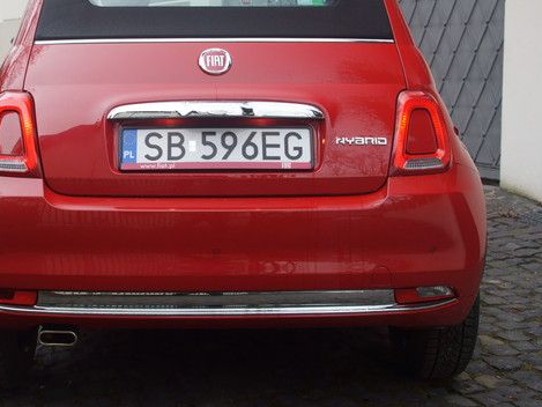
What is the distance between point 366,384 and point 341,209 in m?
1.01

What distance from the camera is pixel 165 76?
283 centimetres

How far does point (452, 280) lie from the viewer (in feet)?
9.44

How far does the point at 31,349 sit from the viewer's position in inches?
137

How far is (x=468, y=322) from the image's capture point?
328cm

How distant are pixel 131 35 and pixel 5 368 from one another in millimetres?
1256

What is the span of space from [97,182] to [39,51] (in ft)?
1.73

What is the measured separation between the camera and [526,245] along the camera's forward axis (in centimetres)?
585

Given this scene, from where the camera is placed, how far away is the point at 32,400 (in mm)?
3299

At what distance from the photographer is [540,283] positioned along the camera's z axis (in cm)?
506

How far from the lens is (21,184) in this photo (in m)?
2.76

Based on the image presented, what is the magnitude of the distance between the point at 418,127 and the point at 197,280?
85 cm

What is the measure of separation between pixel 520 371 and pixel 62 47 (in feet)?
7.11

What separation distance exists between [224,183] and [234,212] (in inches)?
3.9

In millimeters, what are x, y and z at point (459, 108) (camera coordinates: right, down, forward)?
(1563, -794, 7673)

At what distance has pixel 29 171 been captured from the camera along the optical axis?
277cm

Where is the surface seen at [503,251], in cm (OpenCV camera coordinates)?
(143, 29, 573)

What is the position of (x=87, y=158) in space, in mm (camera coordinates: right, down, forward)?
(-561, -136, 2754)
